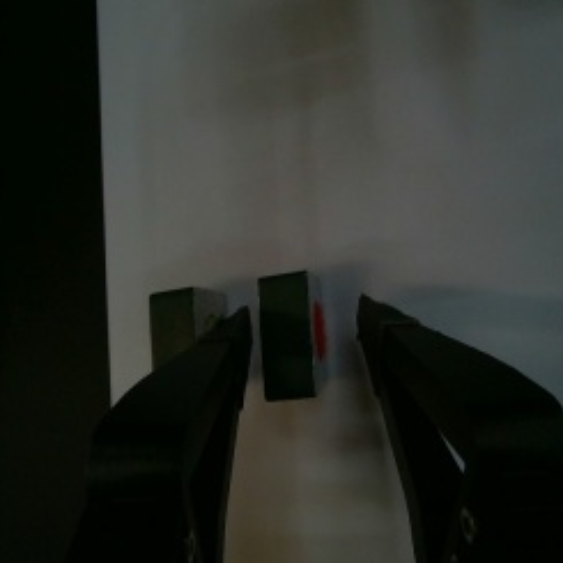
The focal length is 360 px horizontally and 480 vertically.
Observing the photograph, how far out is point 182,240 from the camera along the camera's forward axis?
0.183 meters

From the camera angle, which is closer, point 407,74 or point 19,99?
point 407,74

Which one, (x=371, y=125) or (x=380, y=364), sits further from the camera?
(x=371, y=125)

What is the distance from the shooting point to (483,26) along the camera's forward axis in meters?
0.155

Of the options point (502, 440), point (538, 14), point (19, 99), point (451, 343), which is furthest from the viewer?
point (19, 99)

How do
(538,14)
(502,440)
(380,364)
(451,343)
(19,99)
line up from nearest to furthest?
(502,440) → (451,343) → (380,364) → (538,14) → (19,99)

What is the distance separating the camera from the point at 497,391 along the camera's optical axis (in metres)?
0.077

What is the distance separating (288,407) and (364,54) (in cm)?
12.9

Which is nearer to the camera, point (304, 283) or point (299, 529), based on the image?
point (304, 283)

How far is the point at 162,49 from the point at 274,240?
10.1cm

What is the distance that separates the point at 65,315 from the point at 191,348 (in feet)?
0.422

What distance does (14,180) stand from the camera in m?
0.210

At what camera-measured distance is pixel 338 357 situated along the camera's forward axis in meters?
0.162

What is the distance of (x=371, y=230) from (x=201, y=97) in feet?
0.330

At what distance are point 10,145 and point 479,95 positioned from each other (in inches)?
9.96

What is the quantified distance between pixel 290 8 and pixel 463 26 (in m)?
0.080

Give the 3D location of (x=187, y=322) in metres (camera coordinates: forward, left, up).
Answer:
(0.142, 0.037, -0.012)

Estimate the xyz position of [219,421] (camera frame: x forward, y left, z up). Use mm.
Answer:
(116, 20, -34)

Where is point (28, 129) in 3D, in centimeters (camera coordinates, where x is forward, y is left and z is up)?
(20.9, 14.7, 6.6)

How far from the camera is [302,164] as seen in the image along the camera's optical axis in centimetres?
17.1

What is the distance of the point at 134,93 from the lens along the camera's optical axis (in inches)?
7.64

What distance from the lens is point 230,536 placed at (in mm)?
170

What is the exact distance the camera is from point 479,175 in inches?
5.99
